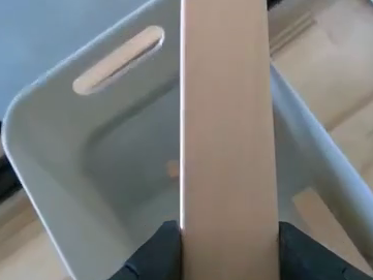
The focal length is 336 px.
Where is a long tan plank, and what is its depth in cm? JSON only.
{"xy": [224, 139], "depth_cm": 9.9}
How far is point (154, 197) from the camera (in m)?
0.23
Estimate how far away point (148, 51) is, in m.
0.19
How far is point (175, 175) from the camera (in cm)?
22.9
